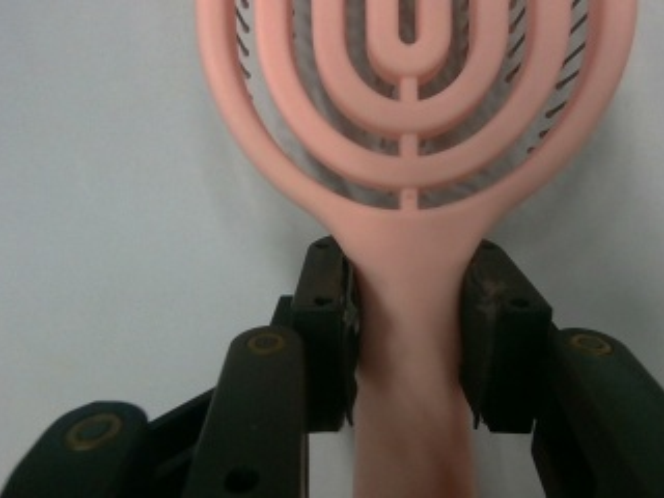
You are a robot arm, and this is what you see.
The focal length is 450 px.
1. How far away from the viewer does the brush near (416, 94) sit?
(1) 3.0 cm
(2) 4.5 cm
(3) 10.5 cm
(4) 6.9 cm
(4) 6.9 cm
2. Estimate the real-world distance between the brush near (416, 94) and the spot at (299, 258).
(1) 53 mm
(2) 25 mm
(1) 53 mm
